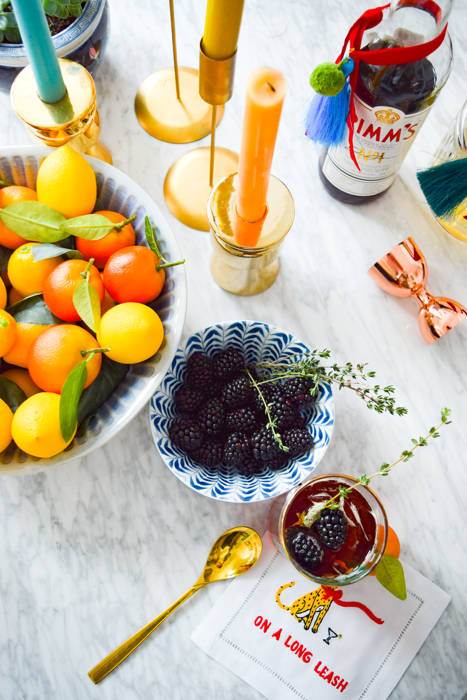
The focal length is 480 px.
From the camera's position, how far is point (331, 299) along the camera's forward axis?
27.1 inches

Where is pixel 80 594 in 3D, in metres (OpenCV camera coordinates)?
(-0.20, 0.31, 0.61)

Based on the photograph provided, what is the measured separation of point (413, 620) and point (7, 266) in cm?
66

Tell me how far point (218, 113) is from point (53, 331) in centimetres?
44

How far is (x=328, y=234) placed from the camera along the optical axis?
70 centimetres

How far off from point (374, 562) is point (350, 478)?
92 millimetres

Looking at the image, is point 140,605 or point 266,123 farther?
point 140,605

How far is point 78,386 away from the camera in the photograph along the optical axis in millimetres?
453

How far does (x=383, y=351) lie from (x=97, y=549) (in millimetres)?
470

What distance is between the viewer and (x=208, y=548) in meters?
0.62

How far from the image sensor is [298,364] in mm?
570

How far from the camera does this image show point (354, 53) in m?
0.47

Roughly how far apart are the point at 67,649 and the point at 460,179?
0.77 metres

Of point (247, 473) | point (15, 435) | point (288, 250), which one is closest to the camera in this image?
point (15, 435)

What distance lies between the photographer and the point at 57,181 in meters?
0.50

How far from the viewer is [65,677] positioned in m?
0.59

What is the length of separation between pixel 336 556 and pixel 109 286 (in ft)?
1.31

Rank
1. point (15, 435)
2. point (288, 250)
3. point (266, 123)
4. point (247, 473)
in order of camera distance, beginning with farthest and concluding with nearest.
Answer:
point (288, 250)
point (247, 473)
point (15, 435)
point (266, 123)

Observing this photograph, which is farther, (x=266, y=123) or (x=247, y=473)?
(x=247, y=473)

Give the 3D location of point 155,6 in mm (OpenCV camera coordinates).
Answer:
(-125, -550, 762)

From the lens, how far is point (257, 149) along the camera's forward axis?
17.0 inches

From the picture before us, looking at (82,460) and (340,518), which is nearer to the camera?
(340,518)

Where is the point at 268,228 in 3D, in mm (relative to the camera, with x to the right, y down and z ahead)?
(40, -138, 538)
